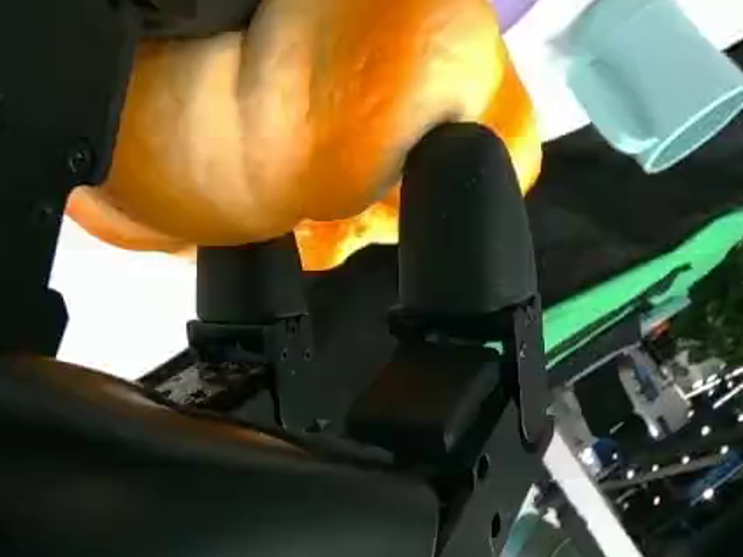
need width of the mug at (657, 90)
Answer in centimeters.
7.8 centimeters

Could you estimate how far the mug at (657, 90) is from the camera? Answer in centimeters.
38.5 centimeters

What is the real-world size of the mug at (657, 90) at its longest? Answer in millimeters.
111 millimeters

